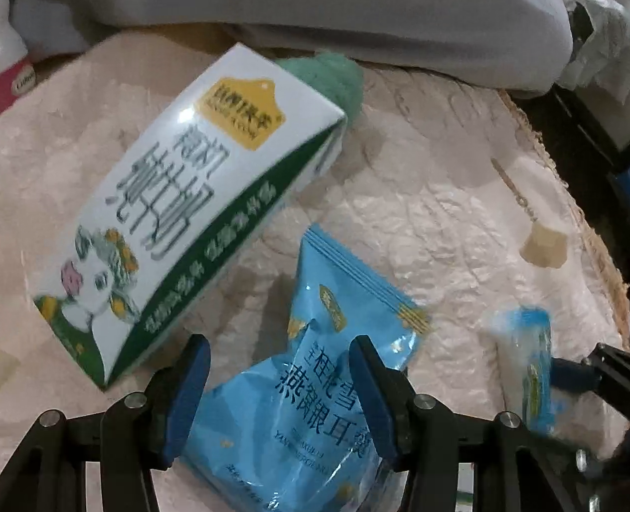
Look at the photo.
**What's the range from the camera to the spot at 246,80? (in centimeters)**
roughly 8.0 cm

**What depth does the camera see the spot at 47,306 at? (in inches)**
roughly 2.9 in

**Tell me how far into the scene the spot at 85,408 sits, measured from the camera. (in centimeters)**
roughly 8.8 cm

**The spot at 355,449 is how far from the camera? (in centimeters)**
roughly 9.5 cm

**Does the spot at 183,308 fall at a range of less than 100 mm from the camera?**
yes

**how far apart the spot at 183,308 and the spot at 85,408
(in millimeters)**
roughly 73 mm

